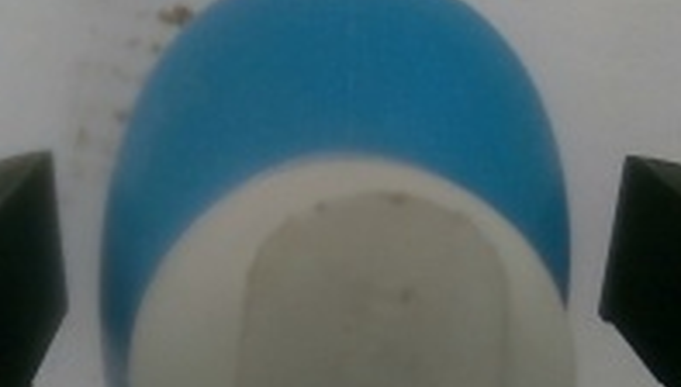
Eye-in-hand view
Q1. Distance of the point at (x=572, y=74) from the lens? (in centimetres)
A1. Maybe 24.2 cm.

Q2. Tell me the distance from the viewpoint to the point at (x=606, y=361). (in centimetres)
A2. The point at (x=606, y=361) sits about 25.5 cm away.

Q3. Tell me the distance between the camera and the point at (x=15, y=115). (in centimetres)
A3. Depth: 23.2 cm.

Q4. Give me the depth of the point at (x=81, y=167). (in centimetres)
A4. 23.5 cm from the camera.

Q5. the depth at the point at (x=592, y=222)? (in centimetres)
A5. Roughly 24.9 cm.

Q6. Compute the norm of the vector from the point at (x=81, y=167) to the point at (x=572, y=74). (in centimetres)
A6. It's about 15.8 cm.

Q7. How far does the point at (x=661, y=153) lie from the point of view of this shot? (in centimetres)
A7. About 24.8 cm.

Q8. please estimate depth for the point at (x=478, y=57)
(in centimetres)
A8. It's 23.7 cm away.

